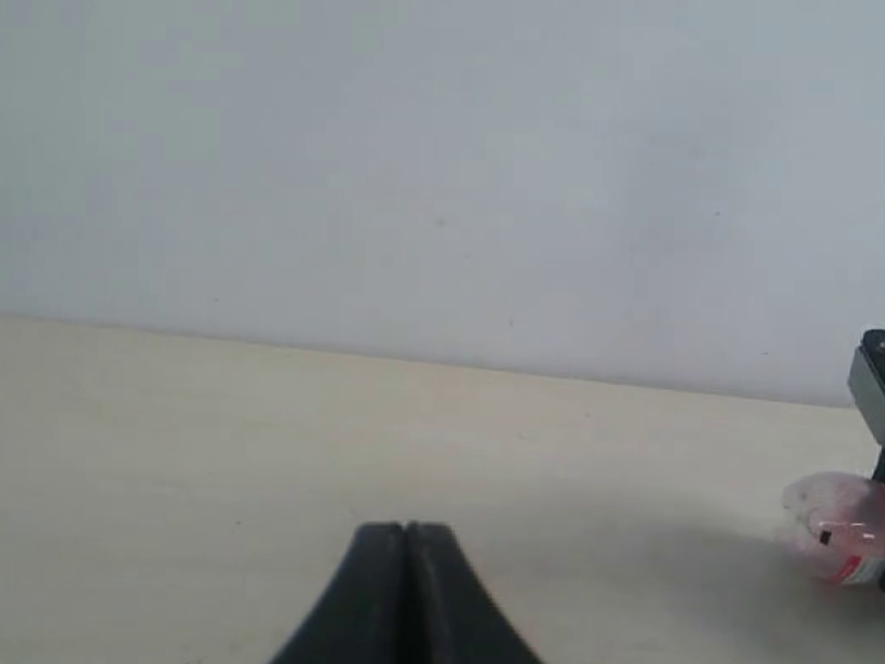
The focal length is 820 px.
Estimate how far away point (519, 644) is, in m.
0.085
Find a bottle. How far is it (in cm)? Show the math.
Location: (850, 522)
Endpoints: (824, 579), (862, 477)
Apparent span = sqrt((862 - 824)**2 + (579 - 477)**2) = 109 px
True span ~ 6.7 cm
Depth = focal length * true span / apparent span = 820 * 6.7 / 109 = 50.4 cm
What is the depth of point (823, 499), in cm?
51.0
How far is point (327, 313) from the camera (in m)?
0.692
